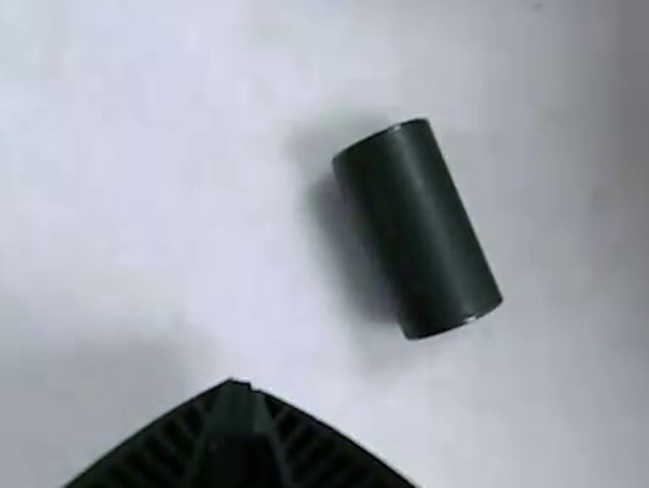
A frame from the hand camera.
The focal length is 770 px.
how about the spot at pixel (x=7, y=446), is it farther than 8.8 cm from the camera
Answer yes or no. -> Yes.
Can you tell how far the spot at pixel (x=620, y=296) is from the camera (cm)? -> That's 14.5 cm.
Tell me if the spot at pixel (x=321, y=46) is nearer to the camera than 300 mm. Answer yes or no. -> Yes.
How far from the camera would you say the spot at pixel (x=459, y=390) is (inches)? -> It's 5.6 in away.
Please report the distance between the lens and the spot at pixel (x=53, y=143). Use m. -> Roughly 0.142 m.
